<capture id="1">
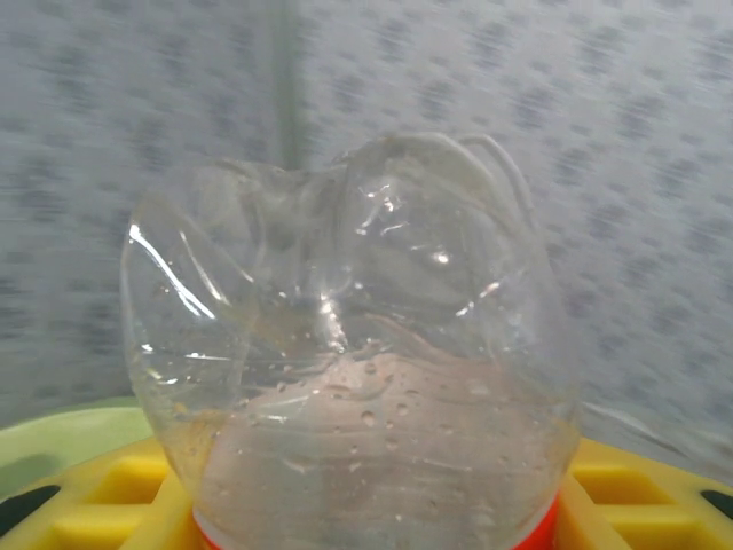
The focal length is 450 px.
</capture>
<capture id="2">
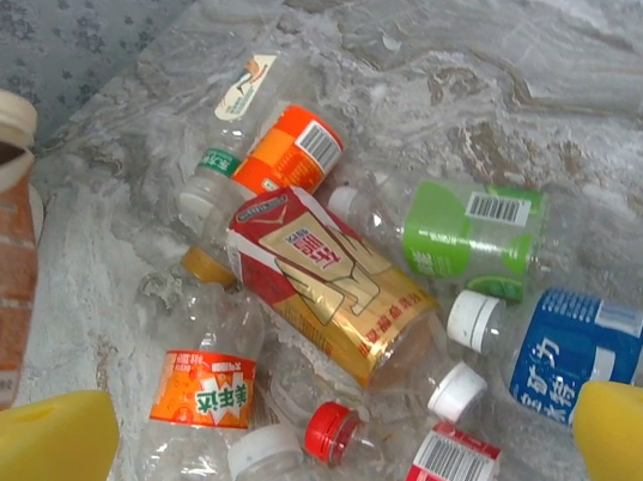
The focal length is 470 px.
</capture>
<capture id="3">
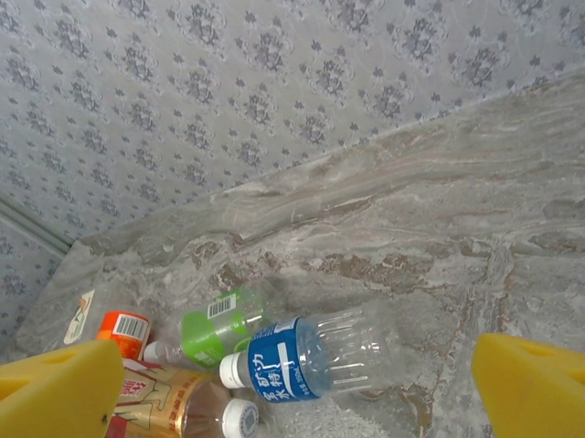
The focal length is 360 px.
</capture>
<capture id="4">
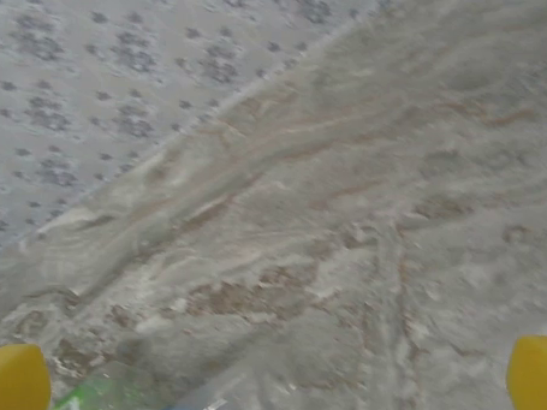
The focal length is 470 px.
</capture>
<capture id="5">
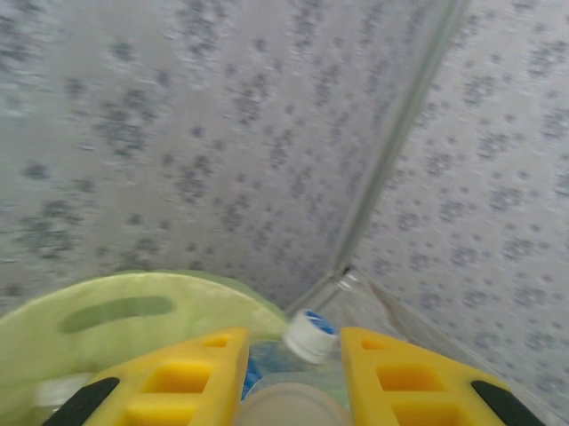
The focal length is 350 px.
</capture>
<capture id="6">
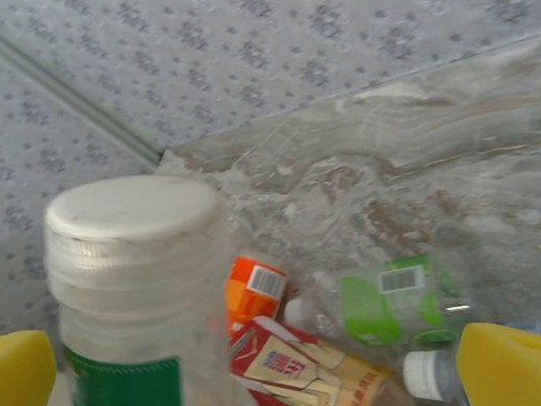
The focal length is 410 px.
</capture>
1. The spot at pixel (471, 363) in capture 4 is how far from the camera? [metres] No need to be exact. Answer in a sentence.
Measured from the camera, the spot at pixel (471, 363) in capture 4 is 0.28 m away.
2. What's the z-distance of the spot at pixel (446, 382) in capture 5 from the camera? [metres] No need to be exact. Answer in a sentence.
Measured from the camera, the spot at pixel (446, 382) in capture 5 is 0.06 m away.
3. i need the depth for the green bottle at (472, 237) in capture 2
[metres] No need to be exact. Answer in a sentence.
From the look of it, the green bottle at (472, 237) in capture 2 is 0.26 m from the camera.
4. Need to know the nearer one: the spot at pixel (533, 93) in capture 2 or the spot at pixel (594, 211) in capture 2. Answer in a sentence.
Depth-wise, of the spot at pixel (533, 93) in capture 2 and the spot at pixel (594, 211) in capture 2, the nearer is the spot at pixel (594, 211) in capture 2.
